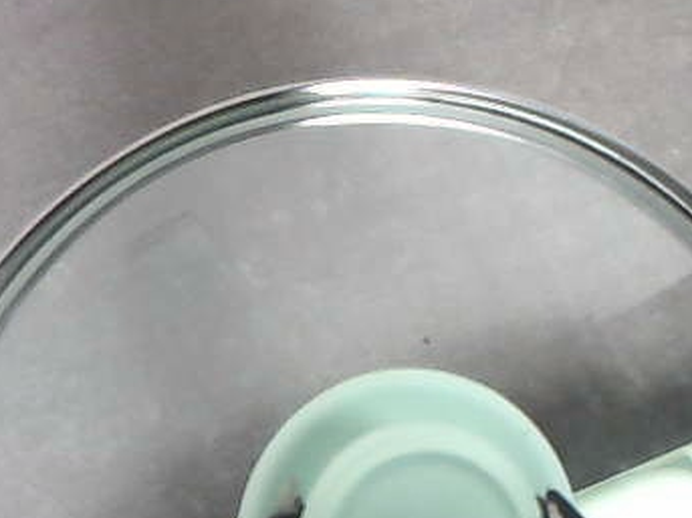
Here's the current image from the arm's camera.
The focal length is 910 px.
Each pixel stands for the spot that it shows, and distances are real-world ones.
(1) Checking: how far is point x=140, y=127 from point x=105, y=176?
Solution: 292 millimetres
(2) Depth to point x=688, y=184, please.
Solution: 433 millimetres
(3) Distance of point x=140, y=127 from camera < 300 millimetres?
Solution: No
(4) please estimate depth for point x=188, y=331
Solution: 406 millimetres
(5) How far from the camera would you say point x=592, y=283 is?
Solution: 417 millimetres
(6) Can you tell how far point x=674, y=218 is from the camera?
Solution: 153 millimetres
